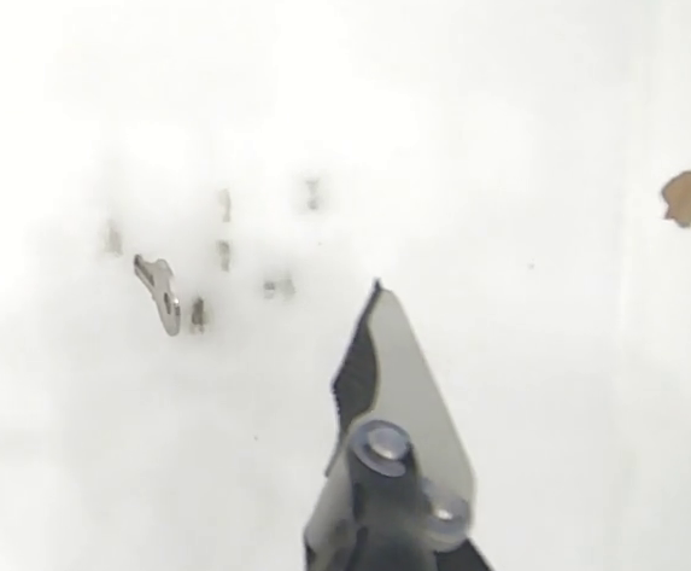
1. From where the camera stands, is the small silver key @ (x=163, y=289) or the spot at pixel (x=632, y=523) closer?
Pretty sure it's the small silver key @ (x=163, y=289).
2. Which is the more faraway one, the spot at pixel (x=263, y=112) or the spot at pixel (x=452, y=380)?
The spot at pixel (x=452, y=380), I'd say.
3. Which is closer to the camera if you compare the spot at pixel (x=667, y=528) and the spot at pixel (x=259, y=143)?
Going with the spot at pixel (x=259, y=143).
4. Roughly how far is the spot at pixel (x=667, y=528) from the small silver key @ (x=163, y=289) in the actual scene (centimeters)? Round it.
Somewhere around 16 cm.
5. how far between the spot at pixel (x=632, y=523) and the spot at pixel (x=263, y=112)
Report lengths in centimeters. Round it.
They're about 16 cm apart.
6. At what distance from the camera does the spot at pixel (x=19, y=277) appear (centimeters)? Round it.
I'd say 15 cm.
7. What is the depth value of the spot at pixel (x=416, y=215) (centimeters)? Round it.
Somewhere near 17 cm.
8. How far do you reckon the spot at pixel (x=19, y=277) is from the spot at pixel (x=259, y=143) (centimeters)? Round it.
Looks like 8 cm.
